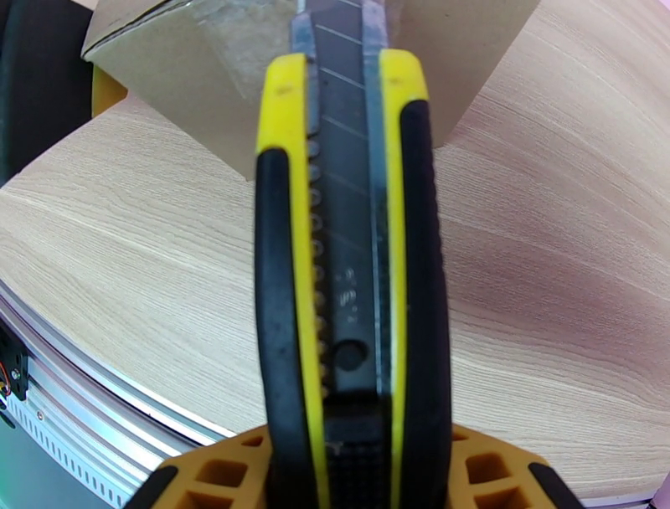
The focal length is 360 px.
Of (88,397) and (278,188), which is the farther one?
(88,397)

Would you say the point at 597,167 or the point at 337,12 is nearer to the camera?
the point at 337,12

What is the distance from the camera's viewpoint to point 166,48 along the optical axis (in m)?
0.073

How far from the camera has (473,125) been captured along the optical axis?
0.714ft

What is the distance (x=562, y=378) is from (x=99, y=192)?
1.276ft

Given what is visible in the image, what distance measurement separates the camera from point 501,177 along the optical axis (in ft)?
0.714

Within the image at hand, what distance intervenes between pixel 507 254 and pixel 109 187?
299 millimetres

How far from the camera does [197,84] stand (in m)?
0.093

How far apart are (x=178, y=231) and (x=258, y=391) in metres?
0.121

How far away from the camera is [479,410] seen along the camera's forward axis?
0.217m

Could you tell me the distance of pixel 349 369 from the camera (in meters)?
0.060

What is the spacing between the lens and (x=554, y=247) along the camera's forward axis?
8.53 inches

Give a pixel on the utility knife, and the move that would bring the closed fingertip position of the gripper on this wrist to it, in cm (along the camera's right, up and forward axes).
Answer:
[347, 251], offset (-0.2, 5.1, -3.0)

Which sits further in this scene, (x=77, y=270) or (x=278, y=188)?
(x=77, y=270)

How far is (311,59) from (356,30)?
12 mm

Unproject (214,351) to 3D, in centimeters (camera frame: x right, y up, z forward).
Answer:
(-8.8, -5.9, 22.0)

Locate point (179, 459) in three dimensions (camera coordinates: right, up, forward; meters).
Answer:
(-0.038, -0.045, 0.064)

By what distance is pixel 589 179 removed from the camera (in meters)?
0.216
